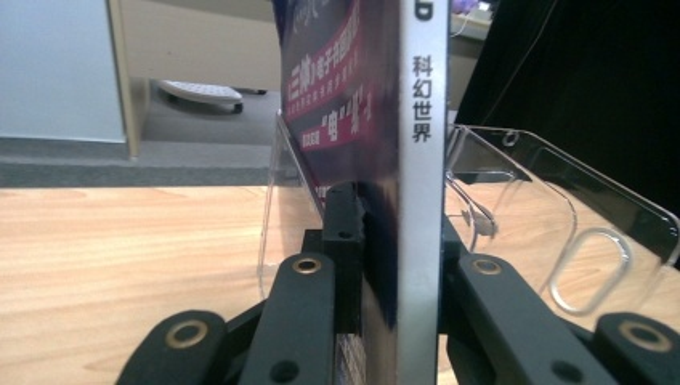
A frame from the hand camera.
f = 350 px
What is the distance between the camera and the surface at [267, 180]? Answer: ~1.44 m
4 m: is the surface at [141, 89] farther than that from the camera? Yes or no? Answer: No
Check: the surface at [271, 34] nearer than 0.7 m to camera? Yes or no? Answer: No
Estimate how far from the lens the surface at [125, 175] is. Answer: ~1.27 m
